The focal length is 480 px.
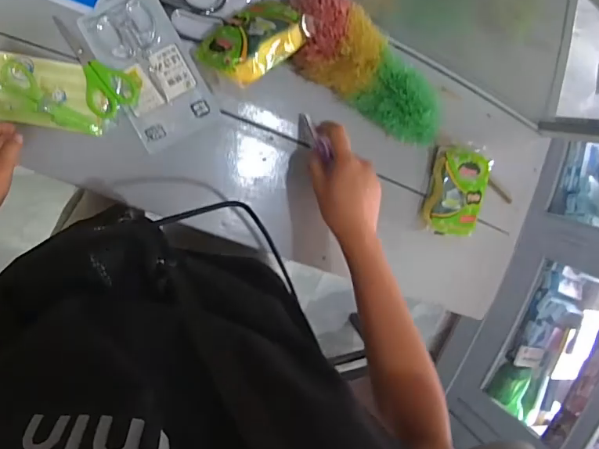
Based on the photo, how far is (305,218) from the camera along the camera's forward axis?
586 mm

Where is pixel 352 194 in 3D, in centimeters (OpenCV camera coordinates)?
(5.3, -2.9, 47.6)

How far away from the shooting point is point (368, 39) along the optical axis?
0.50m

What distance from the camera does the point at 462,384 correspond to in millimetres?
1497

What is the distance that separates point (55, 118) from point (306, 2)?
0.977 feet

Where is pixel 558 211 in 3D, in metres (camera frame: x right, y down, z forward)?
(0.851, -0.024, 1.402)

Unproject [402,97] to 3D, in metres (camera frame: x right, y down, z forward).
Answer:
(0.124, -0.144, 0.540)

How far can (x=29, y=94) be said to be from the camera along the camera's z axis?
43.9 centimetres

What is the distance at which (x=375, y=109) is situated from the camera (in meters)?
0.55

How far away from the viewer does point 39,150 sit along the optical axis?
1.524 feet

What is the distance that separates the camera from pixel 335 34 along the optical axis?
47.3cm

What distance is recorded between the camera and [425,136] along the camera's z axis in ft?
1.86

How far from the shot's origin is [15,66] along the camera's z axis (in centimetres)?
42.7
